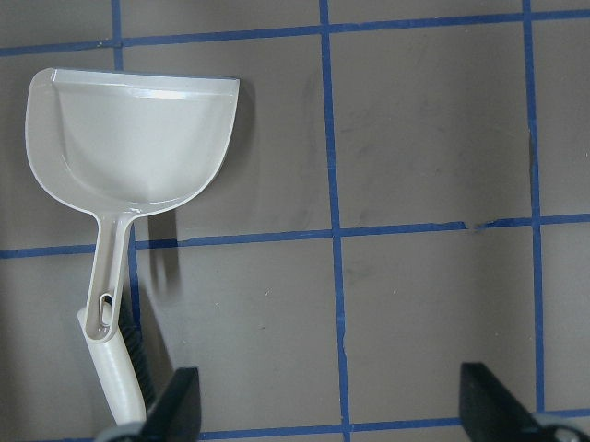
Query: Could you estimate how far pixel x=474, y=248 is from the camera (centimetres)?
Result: 50.7 centimetres
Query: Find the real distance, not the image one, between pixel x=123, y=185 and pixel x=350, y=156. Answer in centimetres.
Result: 27.1 centimetres
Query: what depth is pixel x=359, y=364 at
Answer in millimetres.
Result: 515 millimetres
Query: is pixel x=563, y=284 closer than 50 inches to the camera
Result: yes
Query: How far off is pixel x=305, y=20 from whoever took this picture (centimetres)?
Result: 49.4 centimetres
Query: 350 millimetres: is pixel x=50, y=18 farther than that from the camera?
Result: yes
